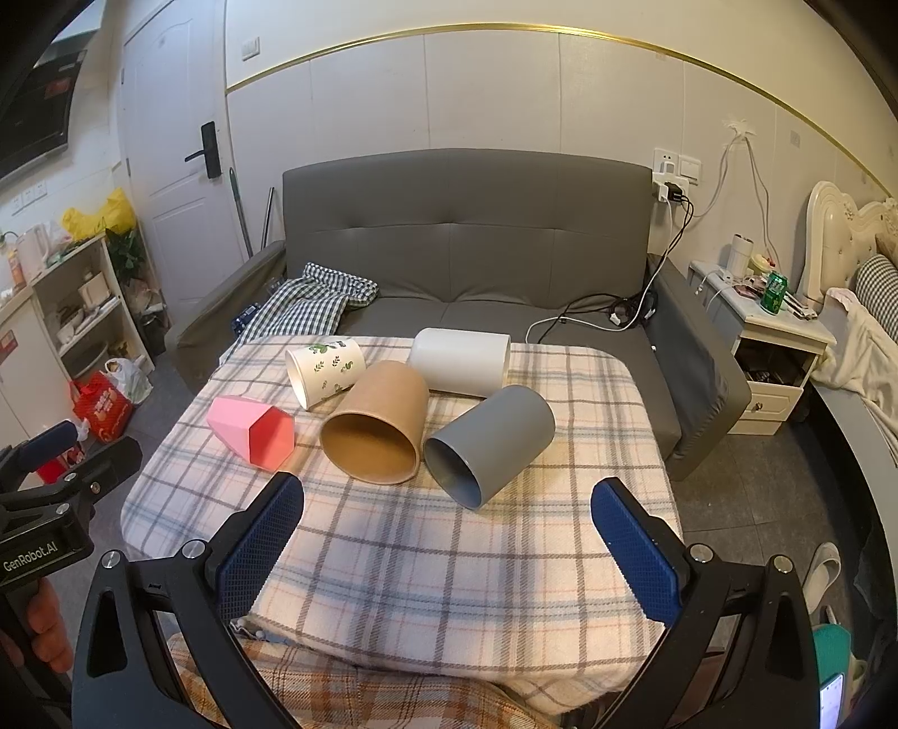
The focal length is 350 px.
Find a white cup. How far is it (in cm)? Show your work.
Pixel: (322, 370)
Edges: (320, 342), (333, 394)
Size in pixels = √((333 − 320)² + (394 − 342)²) = 54 px
Actual size ≈ 6.0 cm
Depth = focal length × actual size ÷ size in pixels = 350 × 6.0 ÷ 54 = 38.9 cm
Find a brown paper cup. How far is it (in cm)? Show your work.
Pixel: (372, 436)
Edges: (365, 481), (382, 361)
Size in pixels = √((382 − 365)² + (481 − 361)²) = 121 px
Actual size ≈ 11.3 cm
Depth = focal length × actual size ÷ size in pixels = 350 × 11.3 ÷ 121 = 32.7 cm
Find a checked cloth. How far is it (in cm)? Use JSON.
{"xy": [512, 593], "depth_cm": 21.6}
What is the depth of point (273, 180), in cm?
100.0
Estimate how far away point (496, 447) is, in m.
0.255
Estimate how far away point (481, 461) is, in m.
0.244
